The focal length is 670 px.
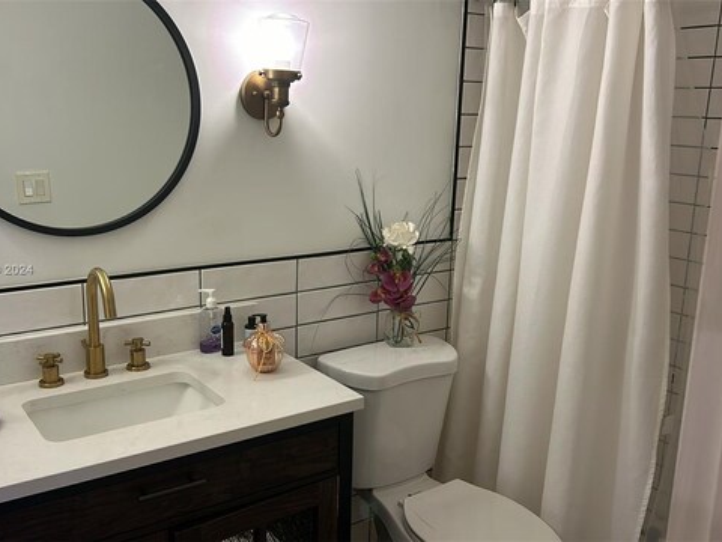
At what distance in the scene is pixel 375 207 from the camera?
2.02m

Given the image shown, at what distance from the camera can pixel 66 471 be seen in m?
1.13

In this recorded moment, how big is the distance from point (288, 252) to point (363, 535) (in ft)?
3.27

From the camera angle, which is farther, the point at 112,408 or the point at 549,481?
the point at 549,481

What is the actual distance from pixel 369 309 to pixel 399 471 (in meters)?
0.49

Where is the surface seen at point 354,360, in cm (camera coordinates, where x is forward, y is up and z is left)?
(188, -25, 2)

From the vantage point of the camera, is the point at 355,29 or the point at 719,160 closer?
the point at 719,160

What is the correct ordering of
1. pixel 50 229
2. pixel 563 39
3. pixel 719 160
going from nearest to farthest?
pixel 719 160 → pixel 50 229 → pixel 563 39

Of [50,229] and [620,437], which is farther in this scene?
[620,437]

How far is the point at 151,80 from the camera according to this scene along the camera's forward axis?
1.56m

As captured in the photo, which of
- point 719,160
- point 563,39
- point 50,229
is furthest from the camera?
point 563,39

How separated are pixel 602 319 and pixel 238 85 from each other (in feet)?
3.69

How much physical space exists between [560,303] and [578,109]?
524 mm

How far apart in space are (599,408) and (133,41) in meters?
1.52

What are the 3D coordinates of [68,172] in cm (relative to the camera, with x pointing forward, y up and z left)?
(150, 23, 67)

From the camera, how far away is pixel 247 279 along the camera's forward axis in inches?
70.5

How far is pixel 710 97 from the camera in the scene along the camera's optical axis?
5.94ft

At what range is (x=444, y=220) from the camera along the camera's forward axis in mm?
2184

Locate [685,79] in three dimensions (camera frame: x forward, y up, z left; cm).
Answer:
(172, 48, -81)

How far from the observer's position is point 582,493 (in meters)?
1.89

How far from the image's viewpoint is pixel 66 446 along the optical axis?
122cm

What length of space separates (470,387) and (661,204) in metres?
0.83

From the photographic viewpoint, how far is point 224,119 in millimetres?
1680
